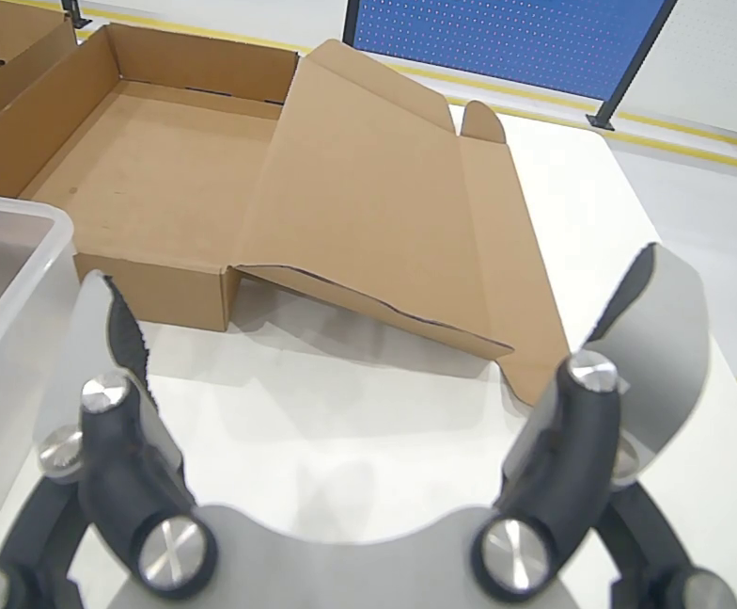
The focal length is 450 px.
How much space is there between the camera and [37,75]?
1.323 ft

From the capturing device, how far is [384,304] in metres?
0.263

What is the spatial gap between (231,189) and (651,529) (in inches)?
15.53

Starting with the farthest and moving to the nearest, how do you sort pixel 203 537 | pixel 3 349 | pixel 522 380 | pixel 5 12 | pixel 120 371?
pixel 5 12
pixel 522 380
pixel 3 349
pixel 120 371
pixel 203 537

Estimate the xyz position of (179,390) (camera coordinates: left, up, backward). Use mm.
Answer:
(121, -55, -290)

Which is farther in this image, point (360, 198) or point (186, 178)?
point (186, 178)

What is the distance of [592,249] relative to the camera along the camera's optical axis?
44.9 cm

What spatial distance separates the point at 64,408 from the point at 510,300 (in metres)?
0.347

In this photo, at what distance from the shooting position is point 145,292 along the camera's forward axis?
0.285 m

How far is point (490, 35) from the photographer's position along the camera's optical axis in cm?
216.3

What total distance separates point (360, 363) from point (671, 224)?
209.7 centimetres

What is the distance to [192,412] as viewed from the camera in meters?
0.284

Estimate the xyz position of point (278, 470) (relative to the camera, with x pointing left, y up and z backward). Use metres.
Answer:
(0.053, -0.098, -0.275)

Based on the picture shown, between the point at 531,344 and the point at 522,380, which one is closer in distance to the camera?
the point at 522,380

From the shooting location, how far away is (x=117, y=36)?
43.8 centimetres

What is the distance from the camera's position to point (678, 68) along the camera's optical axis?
2190 mm

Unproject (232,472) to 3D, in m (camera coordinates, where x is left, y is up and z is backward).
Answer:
(0.079, -0.097, -0.269)

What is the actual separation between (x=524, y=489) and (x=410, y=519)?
8.75 inches

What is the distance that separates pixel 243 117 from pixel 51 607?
0.484 meters

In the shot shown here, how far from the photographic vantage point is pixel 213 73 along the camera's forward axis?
18.56 inches

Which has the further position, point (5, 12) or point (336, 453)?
point (5, 12)

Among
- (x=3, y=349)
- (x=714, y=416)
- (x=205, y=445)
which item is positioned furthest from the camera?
(x=714, y=416)

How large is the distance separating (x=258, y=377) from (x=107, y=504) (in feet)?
0.786
